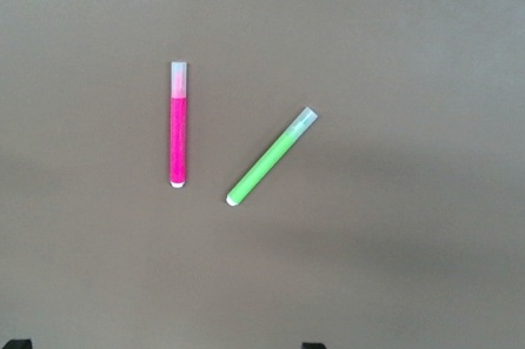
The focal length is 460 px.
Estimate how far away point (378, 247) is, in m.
0.524
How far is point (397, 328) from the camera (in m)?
0.560
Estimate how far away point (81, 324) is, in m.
0.576
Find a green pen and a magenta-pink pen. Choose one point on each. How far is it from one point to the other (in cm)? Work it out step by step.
Green pen: pixel (307, 116), depth ≈ 47.0 cm
Magenta-pink pen: pixel (179, 68), depth ≈ 46.2 cm
Offset across the image ≈ 14.0 cm
Depth offset = 47.0 - 46.2 = 0.8 cm
Straight-line distance = √(offset across the image² + depth offset²) = √(14.0² + 0.8²) = 14.0 cm
